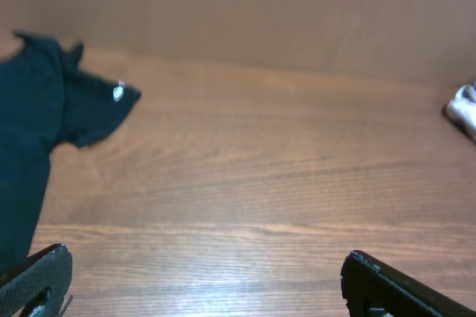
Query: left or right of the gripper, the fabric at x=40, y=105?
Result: left
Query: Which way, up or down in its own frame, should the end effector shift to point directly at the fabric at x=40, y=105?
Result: down
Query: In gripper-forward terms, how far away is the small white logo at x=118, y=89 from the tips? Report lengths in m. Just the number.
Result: 0.393
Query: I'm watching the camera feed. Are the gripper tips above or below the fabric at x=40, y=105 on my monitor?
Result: below
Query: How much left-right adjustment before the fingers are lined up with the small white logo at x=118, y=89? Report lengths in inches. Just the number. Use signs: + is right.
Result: -5.8
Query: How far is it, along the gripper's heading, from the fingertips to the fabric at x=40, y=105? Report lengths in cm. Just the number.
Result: 31.6
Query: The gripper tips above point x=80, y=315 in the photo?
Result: yes
